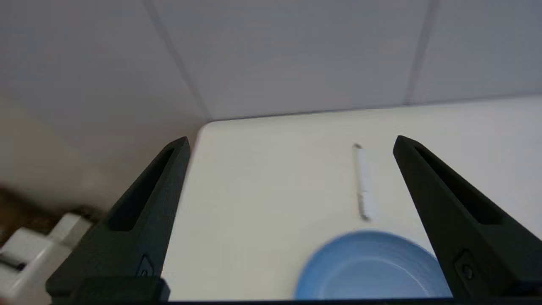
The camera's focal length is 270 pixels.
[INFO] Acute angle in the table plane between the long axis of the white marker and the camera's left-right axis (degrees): 86
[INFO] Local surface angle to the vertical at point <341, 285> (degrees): 86
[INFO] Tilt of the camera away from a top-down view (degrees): 39
